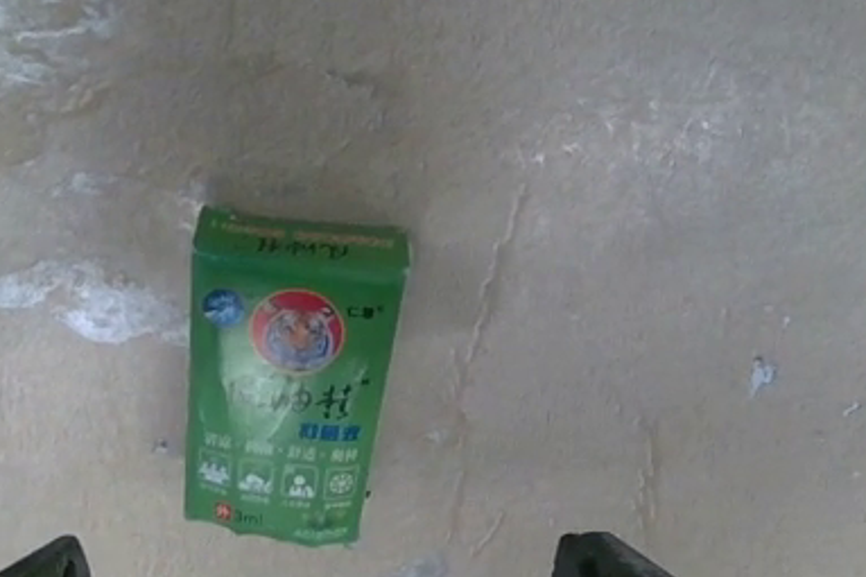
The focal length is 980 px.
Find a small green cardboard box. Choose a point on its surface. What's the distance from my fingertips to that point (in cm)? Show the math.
Where the fingertips would meet: pixel (338, 556), depth ≈ 14.8 cm
Small green cardboard box: pixel (299, 281), depth ≈ 15.3 cm
Forward = object depth − fingertip depth = 15.3 − 14.8 = 0.5 cm
Right of the fingertips ≈ -0.6 cm
Down from the fingertips ≈ -4.2 cm
Distance = √(forward² + right² + down²) = √(0.5² + (-0.6)² + (-4.2)²) = 4.3 cm
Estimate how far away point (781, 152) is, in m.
0.165
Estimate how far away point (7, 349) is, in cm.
17.8
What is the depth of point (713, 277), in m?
0.178
